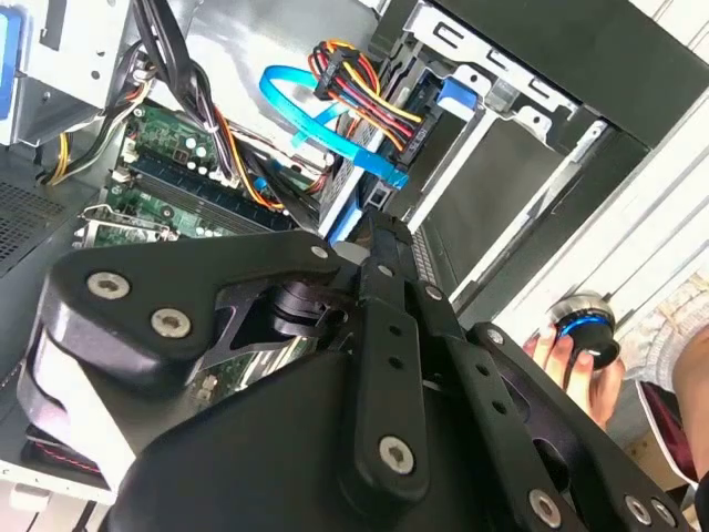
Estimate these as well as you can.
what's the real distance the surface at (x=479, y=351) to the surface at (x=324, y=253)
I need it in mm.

46 mm

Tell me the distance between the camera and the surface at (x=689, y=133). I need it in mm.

364 mm

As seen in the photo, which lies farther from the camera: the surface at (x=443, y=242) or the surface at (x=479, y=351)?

the surface at (x=443, y=242)

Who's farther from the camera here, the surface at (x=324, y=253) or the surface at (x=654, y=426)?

the surface at (x=654, y=426)

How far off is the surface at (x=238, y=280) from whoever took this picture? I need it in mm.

88 mm

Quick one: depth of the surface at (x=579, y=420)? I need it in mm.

98 mm

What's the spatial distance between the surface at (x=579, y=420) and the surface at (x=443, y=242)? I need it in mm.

242 mm

